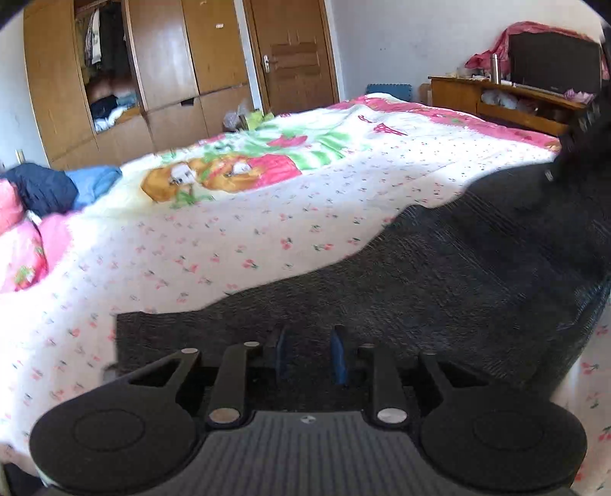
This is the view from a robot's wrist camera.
**Question:** Farther one, the surface at 468,140 or the surface at 128,270?
**Answer:** surface at 468,140

**Question:** Find a wooden wardrobe. Give the pixel, then the depth in mm. (Use 'None' if it's out of view.)
**Answer:** 114,76, 1586 mm

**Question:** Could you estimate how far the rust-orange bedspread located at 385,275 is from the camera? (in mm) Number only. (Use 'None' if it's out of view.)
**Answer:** None

**Question:** Where in the image can you see a wooden door? (Use 'None' if it's out of view.)
**Answer:** 294,57

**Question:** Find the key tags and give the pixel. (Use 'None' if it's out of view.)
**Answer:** None

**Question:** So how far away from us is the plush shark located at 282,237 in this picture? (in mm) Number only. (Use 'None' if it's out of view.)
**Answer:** None

**Question:** Find a low wooden cabinet and give the pixel. (Use 'None' if it's out of view.)
**Answer:** 497,99

